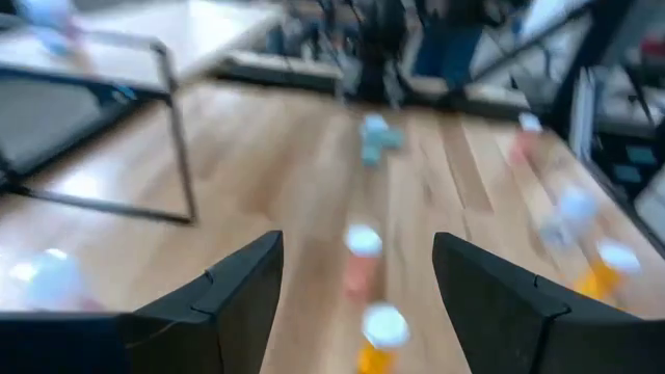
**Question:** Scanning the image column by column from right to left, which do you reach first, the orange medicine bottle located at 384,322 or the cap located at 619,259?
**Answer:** The cap

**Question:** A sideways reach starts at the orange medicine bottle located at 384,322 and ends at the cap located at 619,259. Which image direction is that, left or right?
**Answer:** Right

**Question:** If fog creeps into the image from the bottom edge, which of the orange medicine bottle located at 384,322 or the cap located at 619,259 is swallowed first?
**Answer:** The orange medicine bottle

